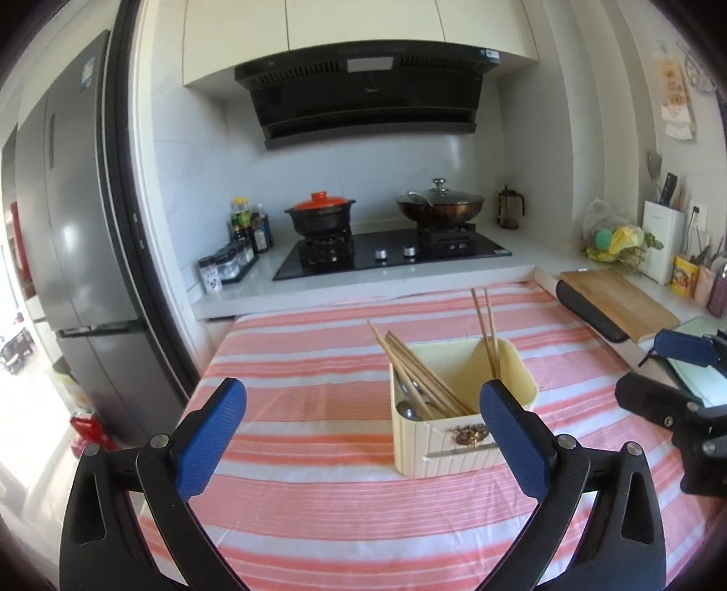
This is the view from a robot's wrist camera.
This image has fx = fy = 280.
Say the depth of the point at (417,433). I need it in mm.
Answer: I'd estimate 250 millimetres.
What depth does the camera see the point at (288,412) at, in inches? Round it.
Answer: The point at (288,412) sits about 16 inches away.
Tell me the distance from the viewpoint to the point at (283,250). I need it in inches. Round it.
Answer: Maybe 43 inches.
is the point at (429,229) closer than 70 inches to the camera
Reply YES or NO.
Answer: YES
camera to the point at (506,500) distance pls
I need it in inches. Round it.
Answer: 9 inches or so.
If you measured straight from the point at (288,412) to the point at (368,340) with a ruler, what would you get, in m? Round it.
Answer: Around 0.23 metres, point to point.
